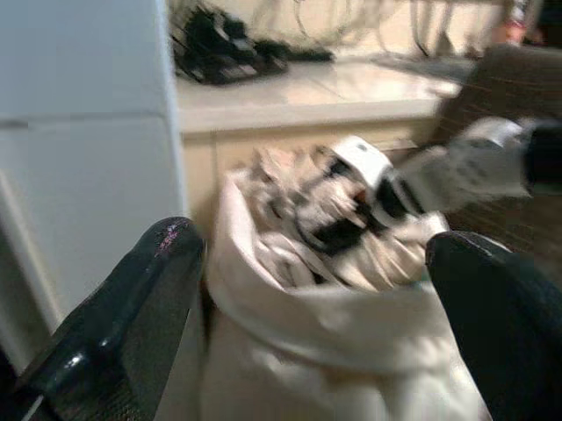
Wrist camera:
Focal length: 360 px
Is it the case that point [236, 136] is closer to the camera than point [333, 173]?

No

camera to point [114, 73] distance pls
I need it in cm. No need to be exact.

27 centimeters

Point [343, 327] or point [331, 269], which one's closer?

Point [343, 327]

